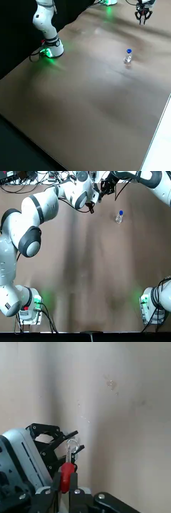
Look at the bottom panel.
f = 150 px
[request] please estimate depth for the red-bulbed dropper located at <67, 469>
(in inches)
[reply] 6.1 inches
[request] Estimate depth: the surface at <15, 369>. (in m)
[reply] 0.594 metres
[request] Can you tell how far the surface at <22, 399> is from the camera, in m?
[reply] 0.600 metres
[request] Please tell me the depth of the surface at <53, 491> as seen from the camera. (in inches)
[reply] 4.4 inches
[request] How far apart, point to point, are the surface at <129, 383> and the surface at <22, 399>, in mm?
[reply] 433 millimetres
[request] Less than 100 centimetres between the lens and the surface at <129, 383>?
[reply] Yes
